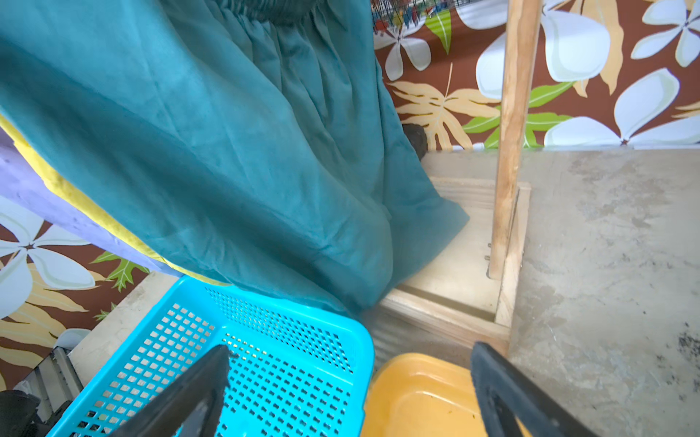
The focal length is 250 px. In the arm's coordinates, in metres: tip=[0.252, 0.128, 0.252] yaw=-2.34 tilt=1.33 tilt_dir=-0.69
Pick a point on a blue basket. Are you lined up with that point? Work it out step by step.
Blue basket: at (300, 374)
Spot straight below the gripper: below the picture
Offset right in the picture ~ -0.153 m
Offset up in the picture ~ 0.085 m
Picture right, in the arm's axes = (cos(yaw), sin(yaw)) = (cos(-2.34), sin(-2.34)) = (-0.696, -0.718)
Picture up, in the arm's axes = (-sin(yaw), cos(yaw)) = (0.718, -0.696)
Move = offset right * picture right + offset up * picture up = -0.153 * (-0.696, -0.718) + 0.085 * (0.718, -0.696) = (0.168, 0.051) m
Goal = tip + move = (0.252, 0.128) + (0.168, 0.051) = (0.420, 0.179) m
Length of the move = sqrt(0.168**2 + 0.051**2) = 0.176 m
Lined up (within 0.02 m)? 0.176 >= 0.02, so no
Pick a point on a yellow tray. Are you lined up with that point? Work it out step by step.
Yellow tray: at (421, 396)
Spot straight below the gripper: below the picture
Offset right in the picture ~ 0.006 m
Offset up in the picture ~ 0.047 m
Picture right, in the arm's axes = (cos(yaw), sin(yaw)) = (cos(-2.34), sin(-2.34)) = (-0.696, -0.718)
Picture up, in the arm's axes = (-sin(yaw), cos(yaw)) = (0.718, -0.696)
Move = offset right * picture right + offset up * picture up = 0.006 * (-0.696, -0.718) + 0.047 * (0.718, -0.696) = (0.030, -0.037) m
Goal = tip + move = (0.252, 0.128) + (0.030, -0.037) = (0.282, 0.091) m
Length of the move = sqrt(0.030**2 + (-0.037)**2) = 0.048 m
Lined up (within 0.02 m)? 0.048 >= 0.02, so no
